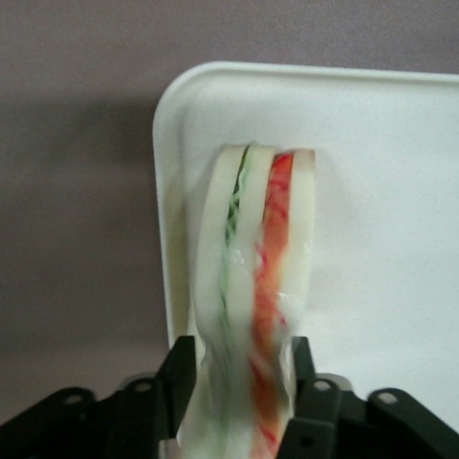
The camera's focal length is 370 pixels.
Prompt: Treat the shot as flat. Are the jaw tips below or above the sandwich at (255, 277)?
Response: Below.

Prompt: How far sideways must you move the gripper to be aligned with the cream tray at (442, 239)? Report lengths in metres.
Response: Right: 0.112 m.

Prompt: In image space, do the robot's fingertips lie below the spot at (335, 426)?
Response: No.

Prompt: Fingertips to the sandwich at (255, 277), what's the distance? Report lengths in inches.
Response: 1.8 in.

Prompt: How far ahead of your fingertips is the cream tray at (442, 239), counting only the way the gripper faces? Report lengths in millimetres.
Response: 59 mm.

